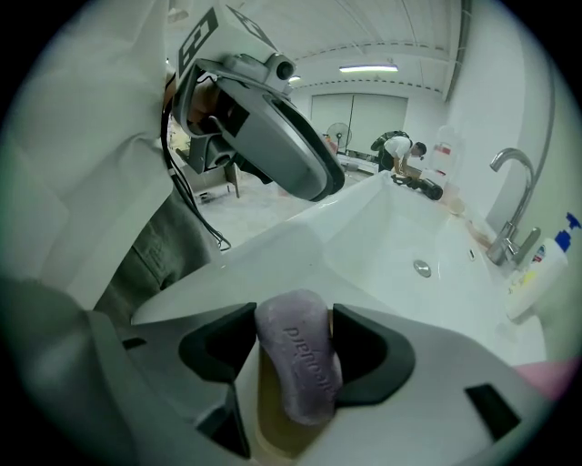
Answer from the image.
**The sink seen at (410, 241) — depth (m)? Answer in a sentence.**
Measured from the camera, the sink seen at (410, 241) is 0.411 m away.

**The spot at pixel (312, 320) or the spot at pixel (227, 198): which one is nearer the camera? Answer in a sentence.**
The spot at pixel (312, 320) and the spot at pixel (227, 198) differ in depth, and the closer of them is the spot at pixel (312, 320).

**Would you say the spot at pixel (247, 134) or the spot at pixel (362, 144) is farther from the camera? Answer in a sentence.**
Out of the spot at pixel (247, 134) and the spot at pixel (362, 144), the one further from the camera is the spot at pixel (362, 144).

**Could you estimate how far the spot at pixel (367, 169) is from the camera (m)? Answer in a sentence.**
Along the camera's viewing axis, the spot at pixel (367, 169) is 3.735 m out.

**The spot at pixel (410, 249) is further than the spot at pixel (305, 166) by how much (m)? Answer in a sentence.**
The distance from the camera to the spot at pixel (410, 249) exceeds that to the spot at pixel (305, 166) by 0.308 m.

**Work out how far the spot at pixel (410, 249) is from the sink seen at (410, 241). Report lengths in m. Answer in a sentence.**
The spot at pixel (410, 249) and the sink seen at (410, 241) sit about 0.050 m from each other.

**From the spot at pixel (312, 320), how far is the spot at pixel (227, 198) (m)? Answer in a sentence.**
Going straight from the spot at pixel (312, 320) to the spot at pixel (227, 198) covers 2.375 m.

